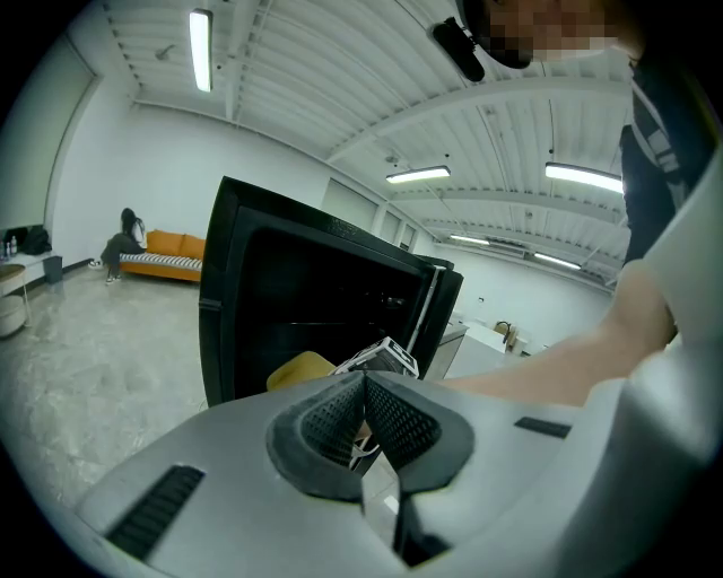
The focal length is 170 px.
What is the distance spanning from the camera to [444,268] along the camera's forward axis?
1.088ft

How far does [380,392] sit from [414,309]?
28.8 cm

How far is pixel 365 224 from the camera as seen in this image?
4049mm

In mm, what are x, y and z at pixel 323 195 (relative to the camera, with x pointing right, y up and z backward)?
(-798, 1890, -3187)

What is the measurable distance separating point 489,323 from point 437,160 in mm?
4713

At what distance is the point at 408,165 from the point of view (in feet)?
7.867

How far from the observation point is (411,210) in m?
4.370

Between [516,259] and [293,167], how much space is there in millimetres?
5931

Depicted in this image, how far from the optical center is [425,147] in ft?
6.602

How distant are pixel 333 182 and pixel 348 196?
0.468 m

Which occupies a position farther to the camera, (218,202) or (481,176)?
(481,176)

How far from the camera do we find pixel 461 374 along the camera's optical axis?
6.369 feet

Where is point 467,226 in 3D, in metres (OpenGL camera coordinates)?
(2.822, 1.676, -4.046)

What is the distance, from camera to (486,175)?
2.056m

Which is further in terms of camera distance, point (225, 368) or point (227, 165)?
point (227, 165)

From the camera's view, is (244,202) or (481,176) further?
(481,176)

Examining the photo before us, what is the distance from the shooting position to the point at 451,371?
2.026 m
